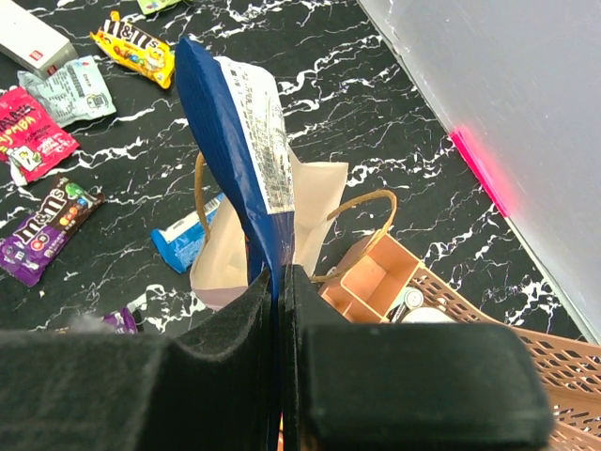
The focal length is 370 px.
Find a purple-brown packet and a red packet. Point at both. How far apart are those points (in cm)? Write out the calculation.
Purple-brown packet: pixel (28, 251), depth ≈ 40.7 cm
Red packet: pixel (34, 145), depth ≈ 44.3 cm
Offset across the image ≈ 12.8 cm
Depth offset = 44.3 - 40.7 = 3.6 cm
Straight-line distance = √(offset across the image² + depth offset²) = √(12.8² + 3.6²) = 13.3 cm
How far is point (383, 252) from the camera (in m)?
0.471
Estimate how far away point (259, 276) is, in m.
0.122
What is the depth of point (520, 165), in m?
0.537
